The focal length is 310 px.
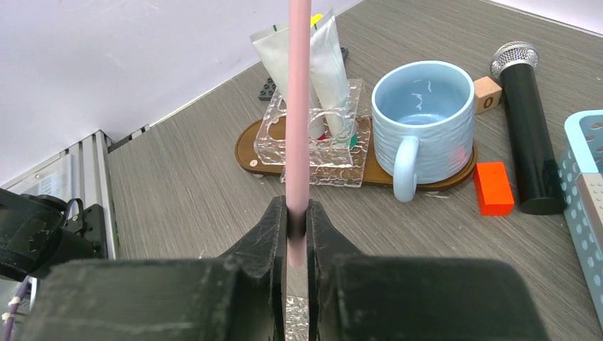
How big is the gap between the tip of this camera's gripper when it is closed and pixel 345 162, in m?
0.156

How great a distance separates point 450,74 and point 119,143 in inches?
23.97

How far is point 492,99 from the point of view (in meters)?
0.375

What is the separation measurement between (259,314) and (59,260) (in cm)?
42.7

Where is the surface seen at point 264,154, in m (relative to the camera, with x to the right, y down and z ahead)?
(-0.040, -0.018, 0.322)

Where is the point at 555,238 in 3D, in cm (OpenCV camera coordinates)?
(23.7, 6.3, 28.6)

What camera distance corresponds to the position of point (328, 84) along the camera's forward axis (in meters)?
0.298

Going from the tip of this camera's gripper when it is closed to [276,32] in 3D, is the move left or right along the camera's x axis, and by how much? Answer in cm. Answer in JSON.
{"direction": "left", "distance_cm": 2.1}

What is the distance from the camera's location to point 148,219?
44.5cm

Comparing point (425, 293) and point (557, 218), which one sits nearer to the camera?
point (425, 293)

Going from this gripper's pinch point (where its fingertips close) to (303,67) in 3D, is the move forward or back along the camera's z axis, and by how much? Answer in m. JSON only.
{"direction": "back", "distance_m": 0.043}

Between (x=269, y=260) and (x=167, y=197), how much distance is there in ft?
1.409

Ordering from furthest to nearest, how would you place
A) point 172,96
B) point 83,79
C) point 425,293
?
1. point 172,96
2. point 83,79
3. point 425,293

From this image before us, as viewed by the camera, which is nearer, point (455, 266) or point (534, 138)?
point (455, 266)

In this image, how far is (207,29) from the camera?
1.981 feet

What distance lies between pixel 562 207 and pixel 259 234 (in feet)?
1.030

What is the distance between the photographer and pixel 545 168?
0.966ft

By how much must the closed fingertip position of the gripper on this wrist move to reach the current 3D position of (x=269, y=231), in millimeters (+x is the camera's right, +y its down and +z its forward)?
(-8, 3, -50)

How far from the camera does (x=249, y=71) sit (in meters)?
0.597

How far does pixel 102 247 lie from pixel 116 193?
106 mm

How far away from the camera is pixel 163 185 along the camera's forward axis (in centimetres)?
47.8

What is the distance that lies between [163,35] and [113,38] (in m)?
0.083

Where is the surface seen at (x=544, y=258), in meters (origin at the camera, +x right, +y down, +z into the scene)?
(0.221, 0.079, 0.278)

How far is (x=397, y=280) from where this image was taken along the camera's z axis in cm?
3.2

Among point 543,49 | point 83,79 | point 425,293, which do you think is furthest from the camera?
point 83,79

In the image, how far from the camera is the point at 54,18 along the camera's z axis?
48.4 cm

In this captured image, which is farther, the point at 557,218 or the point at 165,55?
the point at 165,55
